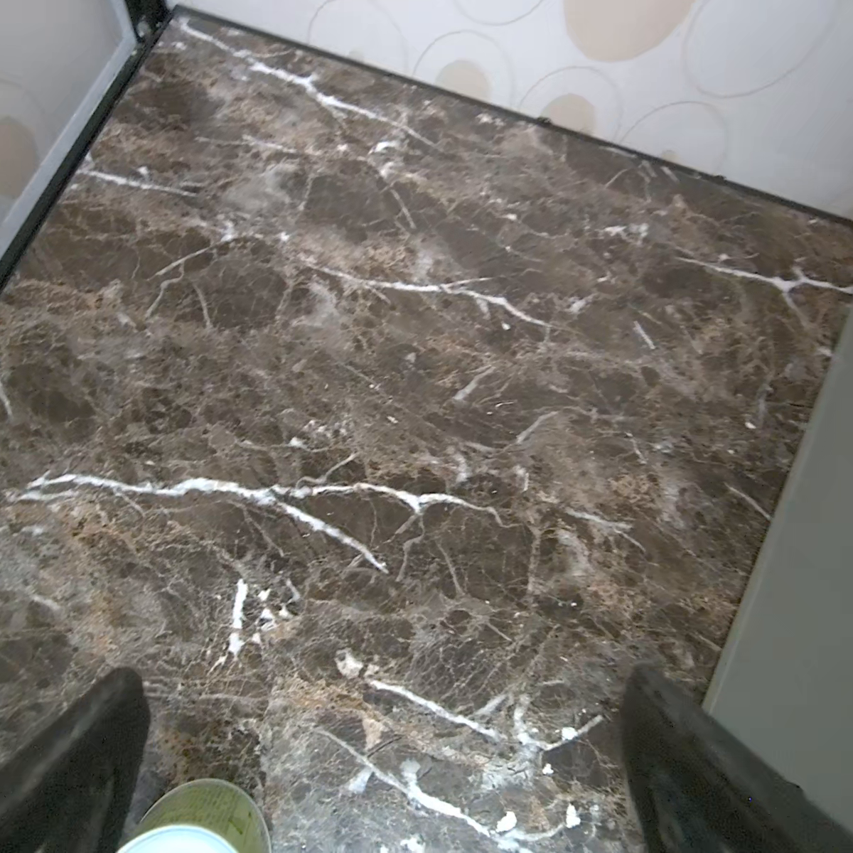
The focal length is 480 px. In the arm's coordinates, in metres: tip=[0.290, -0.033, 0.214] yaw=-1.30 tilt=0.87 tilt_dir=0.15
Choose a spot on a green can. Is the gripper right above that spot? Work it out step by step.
Green can: pixel (203, 819)
Where the gripper would land: (327, 660)
Error right in the picture ≈ -0.056 m
Error up in the picture ≈ -0.058 m
Picture right, in the arm's axes = (cos(yaw), sin(yaw)) = (cos(-1.30), sin(-1.30)) = (0.267, -0.964)
Picture up, in the arm's axes = (-sin(yaw), cos(yaw)) = (0.964, 0.267)
Move = error right × picture right + error up × picture up = -0.056 × (0.267, -0.964) + (-0.058) × (0.964, 0.267) = (-0.071, 0.038) m
Target = tip + move = (0.290, -0.033) + (-0.071, 0.038) = (0.219, 0.005) m
Distance to move = √((-0.071)² + 0.038²) = 0.081 m
Lined up (within 0.02 m)? 0.081 ≥ 0.02, so no
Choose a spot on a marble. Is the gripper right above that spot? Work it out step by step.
Marble: pixel (355, 446)
Where the gripper would land: (327, 660)
Error right in the picture ≈ 0.014 m
Error up in the picture ≈ 0.127 m
Picture right, in the arm's axes = (cos(yaw), sin(yaw)) = (cos(-1.30), sin(-1.30)) = (0.267, -0.964)
Picture up, in the arm's axes = (-sin(yaw), cos(yaw)) = (0.964, 0.267)
Move = error right × picture right + error up × picture up = 0.014 × (0.267, -0.964) + 0.127 × (0.964, 0.267) = (0.126, 0.020) m
Target = tip + move = (0.290, -0.033) + (0.126, 0.020) = (0.416, -0.013) m
Distance to move = √(0.126² + 0.020²) = 0.128 m
Lined up (within 0.02 m)? 0.128 ≥ 0.02, so no
